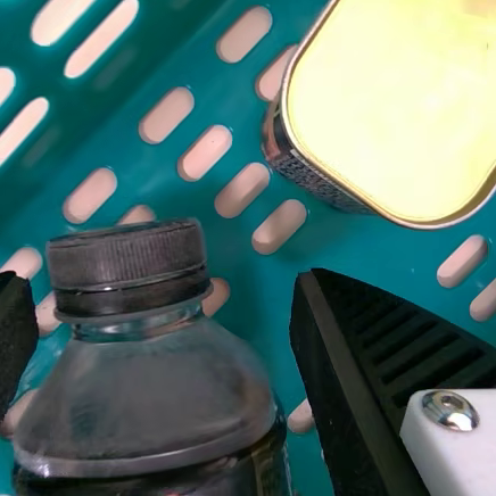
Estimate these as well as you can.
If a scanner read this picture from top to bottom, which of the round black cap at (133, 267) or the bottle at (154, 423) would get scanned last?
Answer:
The bottle.
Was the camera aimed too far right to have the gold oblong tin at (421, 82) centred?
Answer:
No.
